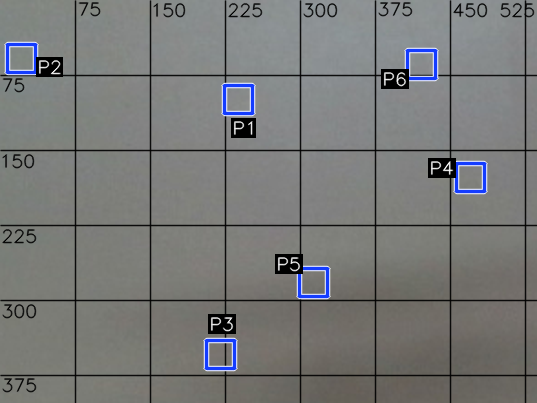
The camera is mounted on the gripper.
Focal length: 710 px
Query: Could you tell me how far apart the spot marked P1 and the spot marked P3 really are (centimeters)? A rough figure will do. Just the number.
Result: 22
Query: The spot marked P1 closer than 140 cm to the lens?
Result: Yes
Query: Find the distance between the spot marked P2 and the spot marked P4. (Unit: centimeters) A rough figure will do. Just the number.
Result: 38
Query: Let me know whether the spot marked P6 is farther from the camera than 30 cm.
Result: Yes
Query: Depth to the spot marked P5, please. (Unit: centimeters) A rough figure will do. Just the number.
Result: 60
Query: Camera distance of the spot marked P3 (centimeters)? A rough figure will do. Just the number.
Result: 63
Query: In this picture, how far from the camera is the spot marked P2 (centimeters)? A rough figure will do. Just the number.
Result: 62
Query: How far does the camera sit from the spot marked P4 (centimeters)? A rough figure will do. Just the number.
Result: 57
